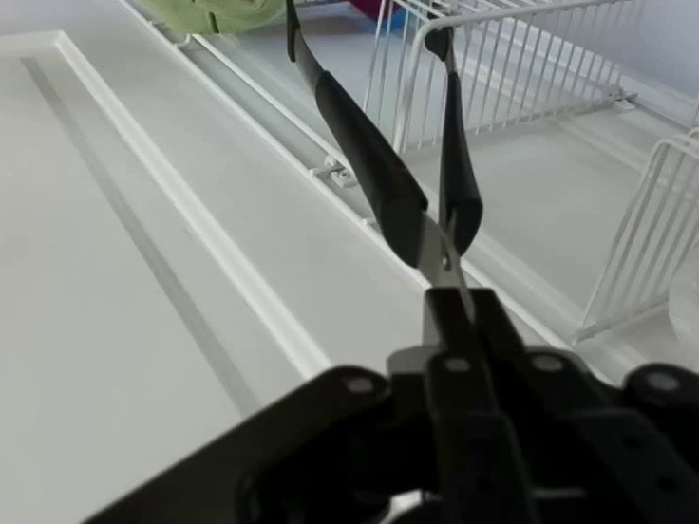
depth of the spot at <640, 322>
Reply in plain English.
The camera is separated from the spot at <640, 322> by 14.3 inches.
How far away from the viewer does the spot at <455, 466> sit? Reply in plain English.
The camera sees the spot at <455, 466> at a depth of 3.6 inches.
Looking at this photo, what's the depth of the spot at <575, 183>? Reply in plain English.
The spot at <575, 183> appears at a camera distance of 18.8 inches.
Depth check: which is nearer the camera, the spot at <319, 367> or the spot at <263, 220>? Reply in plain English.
Depth-wise, of the spot at <319, 367> and the spot at <263, 220>, the nearer is the spot at <319, 367>.
